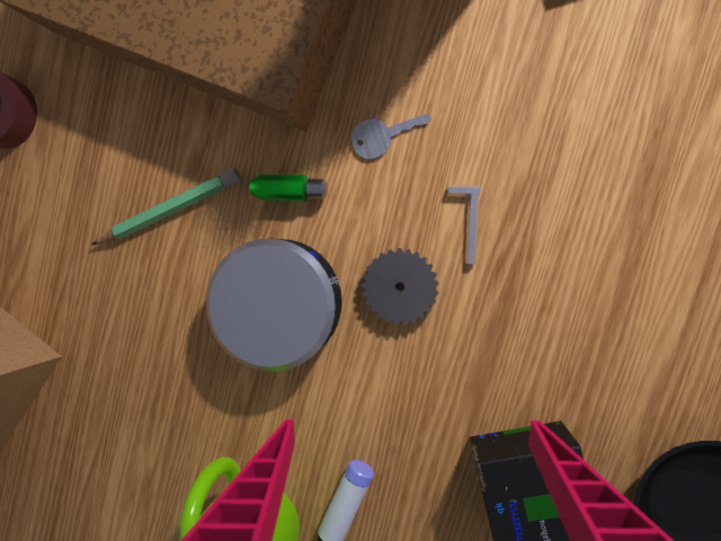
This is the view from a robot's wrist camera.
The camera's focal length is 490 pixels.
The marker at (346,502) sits 12.7 inches from the camera.
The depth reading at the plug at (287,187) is 12.5 inches.
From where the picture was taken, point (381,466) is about 13.2 inches away.
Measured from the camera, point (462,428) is 12.9 inches away.
